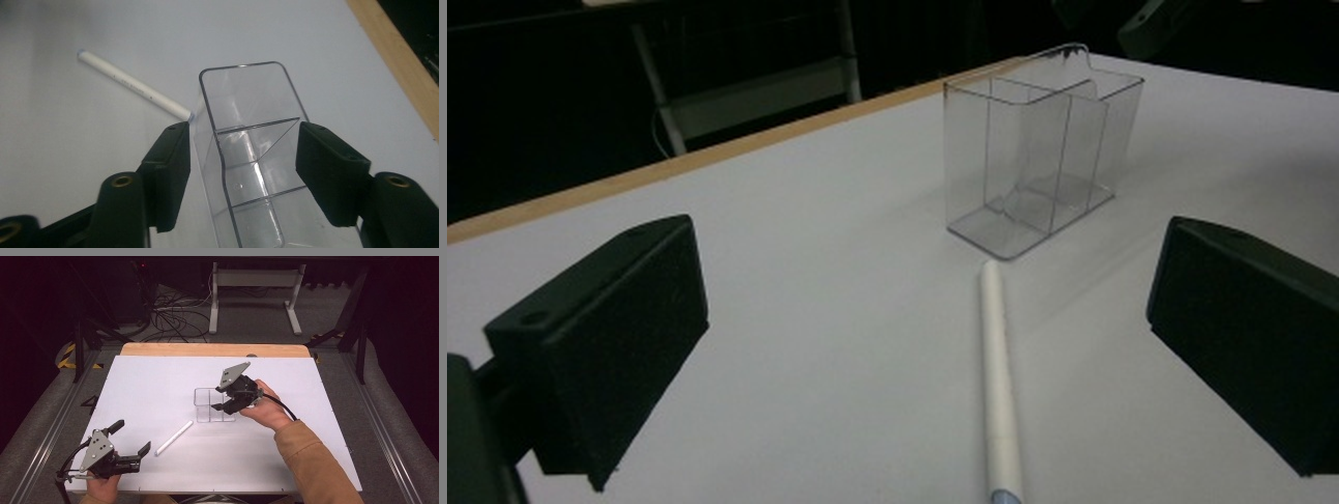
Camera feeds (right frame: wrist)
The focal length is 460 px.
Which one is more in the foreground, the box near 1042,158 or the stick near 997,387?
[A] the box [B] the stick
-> B
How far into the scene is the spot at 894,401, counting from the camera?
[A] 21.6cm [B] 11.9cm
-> A
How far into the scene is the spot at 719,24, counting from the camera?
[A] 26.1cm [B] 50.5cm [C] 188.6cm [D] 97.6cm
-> C
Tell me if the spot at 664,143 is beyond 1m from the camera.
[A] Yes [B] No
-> A
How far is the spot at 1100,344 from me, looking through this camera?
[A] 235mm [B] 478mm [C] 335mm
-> A
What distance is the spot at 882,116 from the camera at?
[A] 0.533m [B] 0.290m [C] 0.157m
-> A
